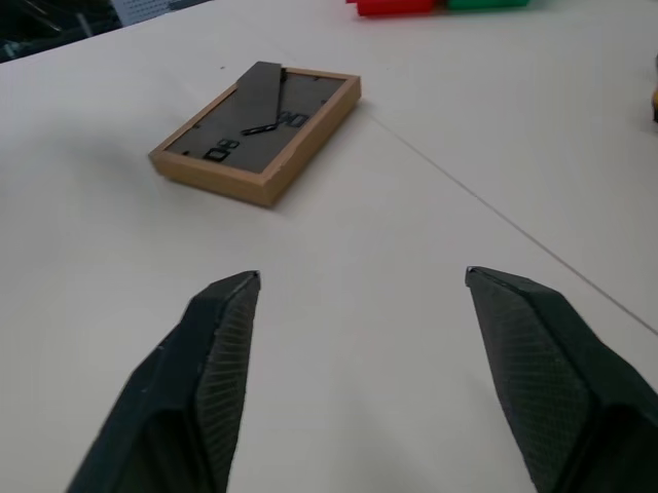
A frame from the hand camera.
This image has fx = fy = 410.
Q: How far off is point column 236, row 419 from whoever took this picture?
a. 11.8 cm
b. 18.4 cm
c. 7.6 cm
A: c
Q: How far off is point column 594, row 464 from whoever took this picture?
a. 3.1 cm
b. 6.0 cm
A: b
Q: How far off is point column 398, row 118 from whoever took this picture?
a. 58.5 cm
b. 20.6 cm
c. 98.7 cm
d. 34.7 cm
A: d
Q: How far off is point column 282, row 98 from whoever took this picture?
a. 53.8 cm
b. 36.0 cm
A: b
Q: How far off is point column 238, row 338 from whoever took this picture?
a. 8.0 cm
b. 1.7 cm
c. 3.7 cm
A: a
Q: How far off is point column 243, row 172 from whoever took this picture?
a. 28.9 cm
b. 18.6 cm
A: a
